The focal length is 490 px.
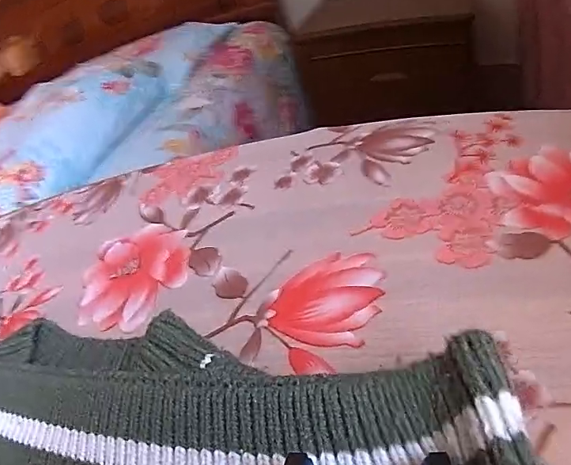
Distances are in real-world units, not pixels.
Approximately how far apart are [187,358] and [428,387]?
0.09 m

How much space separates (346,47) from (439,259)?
3.658 ft

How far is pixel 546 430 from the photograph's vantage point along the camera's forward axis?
0.414 feet

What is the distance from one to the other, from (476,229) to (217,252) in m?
0.13

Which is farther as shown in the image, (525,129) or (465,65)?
(465,65)

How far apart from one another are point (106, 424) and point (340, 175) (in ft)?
0.56

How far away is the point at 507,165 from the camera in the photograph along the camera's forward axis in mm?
229

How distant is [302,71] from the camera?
4.177ft

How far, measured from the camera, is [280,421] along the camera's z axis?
0.449ft

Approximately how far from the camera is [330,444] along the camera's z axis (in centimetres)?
12.6

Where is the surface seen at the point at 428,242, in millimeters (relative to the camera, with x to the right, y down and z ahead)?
(61, 4, 205)

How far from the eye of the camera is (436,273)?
190 mm

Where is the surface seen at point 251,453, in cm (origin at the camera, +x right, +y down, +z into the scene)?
(-1.2, 6.4, 13.4)

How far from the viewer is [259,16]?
1422mm

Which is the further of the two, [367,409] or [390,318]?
[390,318]

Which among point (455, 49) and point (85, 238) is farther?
point (455, 49)

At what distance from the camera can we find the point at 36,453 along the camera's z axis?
16.8cm

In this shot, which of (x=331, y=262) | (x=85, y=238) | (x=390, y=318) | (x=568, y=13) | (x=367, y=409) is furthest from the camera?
(x=568, y=13)

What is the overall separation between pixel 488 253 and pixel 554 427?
0.08 m

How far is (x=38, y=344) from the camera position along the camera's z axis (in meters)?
0.23

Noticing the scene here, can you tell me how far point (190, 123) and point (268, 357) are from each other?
0.87m

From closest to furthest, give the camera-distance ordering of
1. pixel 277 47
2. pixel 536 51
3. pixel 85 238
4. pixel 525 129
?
pixel 525 129 < pixel 85 238 < pixel 536 51 < pixel 277 47

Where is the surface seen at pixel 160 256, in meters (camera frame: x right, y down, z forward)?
(-0.070, 0.011, 0.266)
